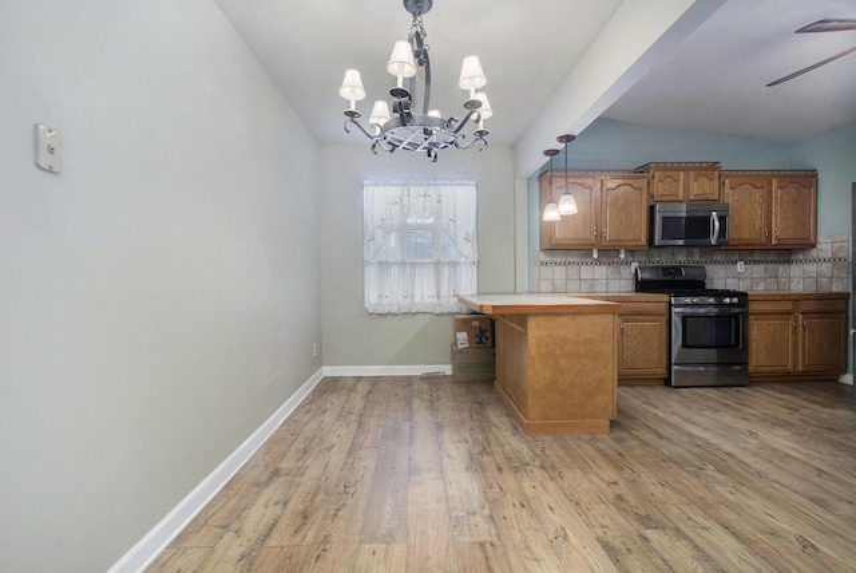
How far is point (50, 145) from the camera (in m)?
1.049
